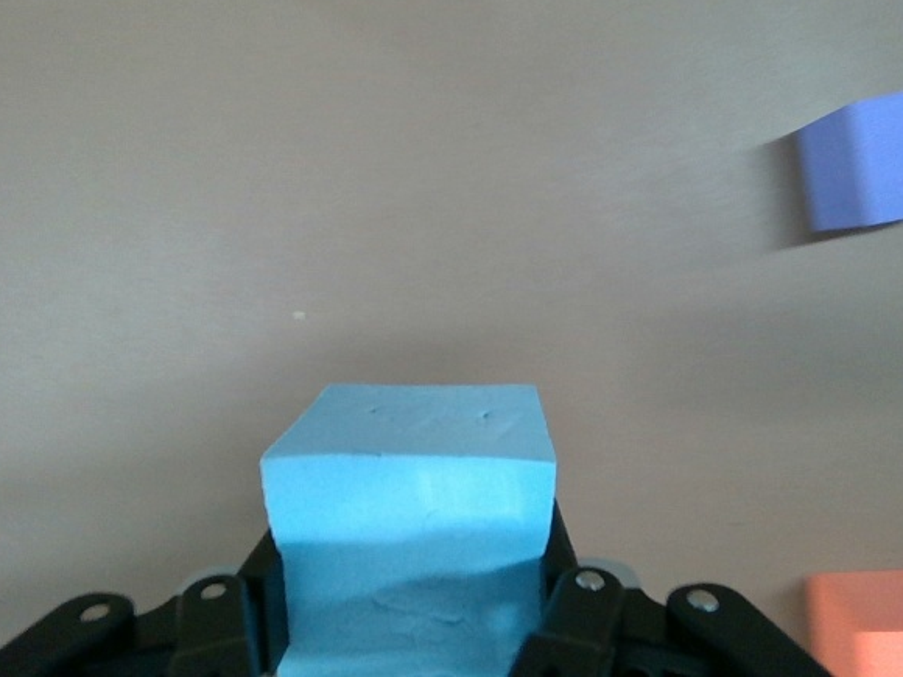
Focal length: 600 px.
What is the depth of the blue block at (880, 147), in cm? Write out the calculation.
True span ~ 6.0 cm
Opposite edges: (872, 98), (894, 220)
Span in pixels = sqrt((894 - 872)**2 + (220 - 98)**2) = 124 px
Distance = focal length * true span / span in pixels = 600 * 6.0 / 124 = 29.0 cm
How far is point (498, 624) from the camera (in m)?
0.13
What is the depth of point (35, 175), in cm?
41.3
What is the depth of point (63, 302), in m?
0.42
